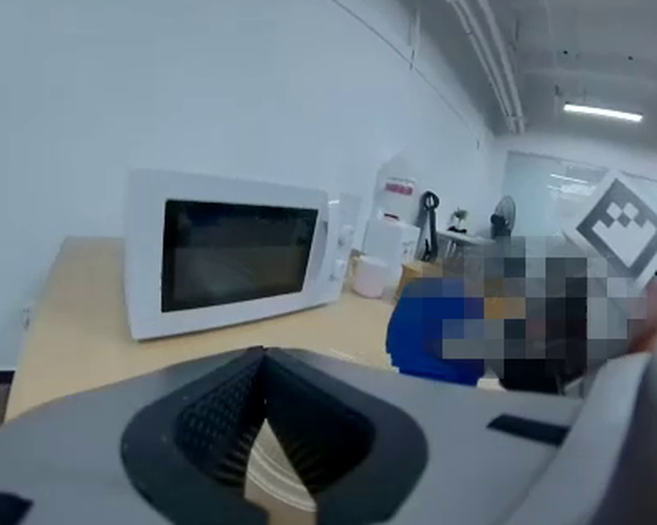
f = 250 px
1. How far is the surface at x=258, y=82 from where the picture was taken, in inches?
38.8 in
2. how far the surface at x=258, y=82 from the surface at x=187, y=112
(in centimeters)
40.3 cm
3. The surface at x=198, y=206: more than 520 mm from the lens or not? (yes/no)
No
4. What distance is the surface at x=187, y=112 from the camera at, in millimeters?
805 mm
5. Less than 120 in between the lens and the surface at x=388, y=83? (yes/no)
Yes
